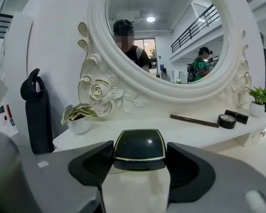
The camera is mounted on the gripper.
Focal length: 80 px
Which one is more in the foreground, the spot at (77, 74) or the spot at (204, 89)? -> the spot at (204, 89)
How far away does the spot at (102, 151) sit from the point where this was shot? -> 3.3 in
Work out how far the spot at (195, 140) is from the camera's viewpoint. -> 4.8 in
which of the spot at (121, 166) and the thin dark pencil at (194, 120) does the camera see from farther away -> the thin dark pencil at (194, 120)
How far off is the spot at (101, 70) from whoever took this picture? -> 8.1 in
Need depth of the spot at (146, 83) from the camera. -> 7.5 in
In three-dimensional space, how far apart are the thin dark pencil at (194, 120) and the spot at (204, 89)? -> 3.6 in
